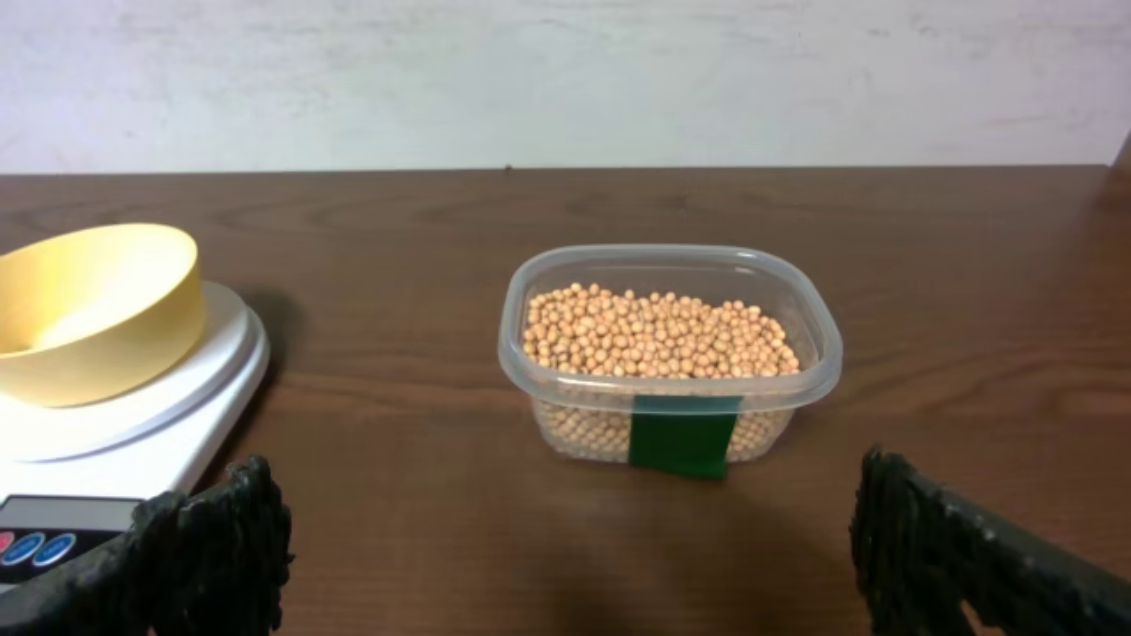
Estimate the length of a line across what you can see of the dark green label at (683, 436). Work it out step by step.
Actual span ≈ 4.6 cm
Endpoints: (631, 435), (728, 438)
Span in pixels = √((728 - 631)² + (438 - 435)²) = 97 px
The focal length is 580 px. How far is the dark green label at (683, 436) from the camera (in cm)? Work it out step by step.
Distance from the camera = focal length × actual span / span in pixels = 580 × 4.6 / 97 = 27.5 cm
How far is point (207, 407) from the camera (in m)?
0.305
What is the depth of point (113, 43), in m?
0.534
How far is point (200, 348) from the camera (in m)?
0.322
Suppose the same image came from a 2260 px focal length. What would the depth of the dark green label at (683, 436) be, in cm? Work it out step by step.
Distance from the camera = focal length × actual span / span in pixels = 2260 × 4.6 / 97 = 107.2 cm
